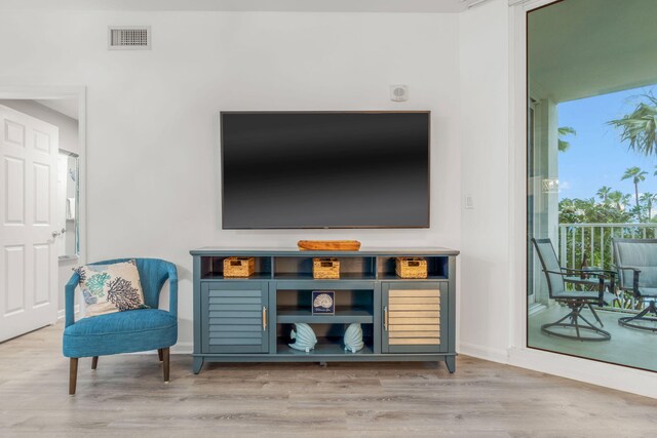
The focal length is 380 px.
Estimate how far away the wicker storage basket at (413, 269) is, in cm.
263.9
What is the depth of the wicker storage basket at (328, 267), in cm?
262.7
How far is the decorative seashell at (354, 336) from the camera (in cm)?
263.7
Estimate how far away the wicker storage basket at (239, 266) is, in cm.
264.8
